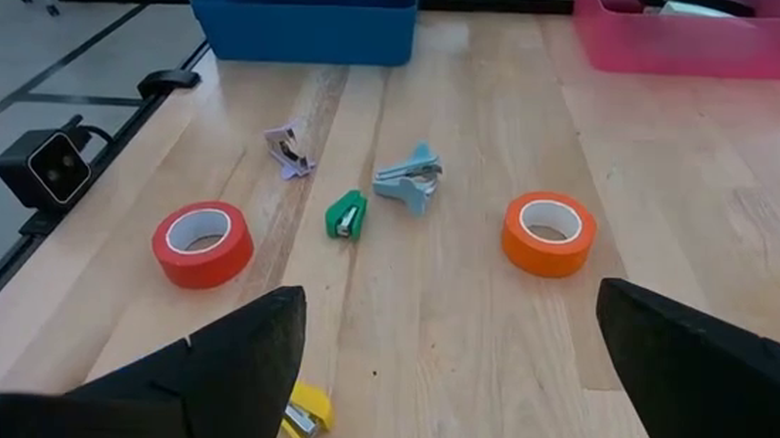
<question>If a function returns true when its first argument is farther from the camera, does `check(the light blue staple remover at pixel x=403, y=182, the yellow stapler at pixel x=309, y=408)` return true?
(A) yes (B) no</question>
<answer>(A)</answer>
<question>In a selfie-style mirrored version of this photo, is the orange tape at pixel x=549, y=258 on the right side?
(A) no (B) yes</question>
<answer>(A)</answer>
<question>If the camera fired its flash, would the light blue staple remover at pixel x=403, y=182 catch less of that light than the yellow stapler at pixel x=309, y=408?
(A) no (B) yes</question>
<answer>(B)</answer>
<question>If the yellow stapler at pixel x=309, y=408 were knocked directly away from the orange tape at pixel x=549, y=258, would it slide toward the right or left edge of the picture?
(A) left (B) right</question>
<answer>(A)</answer>
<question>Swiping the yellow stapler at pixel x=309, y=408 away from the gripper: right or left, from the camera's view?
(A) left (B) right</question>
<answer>(A)</answer>
